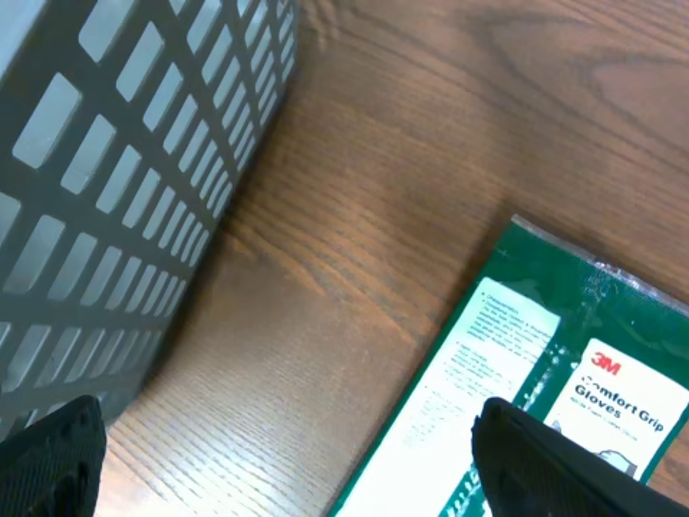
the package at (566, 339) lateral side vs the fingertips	Right.
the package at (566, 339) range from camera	27.9 centimetres.
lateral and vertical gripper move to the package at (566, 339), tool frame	Right 17.0 centimetres, then down 9.4 centimetres.
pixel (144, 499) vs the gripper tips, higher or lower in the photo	Lower.
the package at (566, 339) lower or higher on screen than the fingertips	Higher.
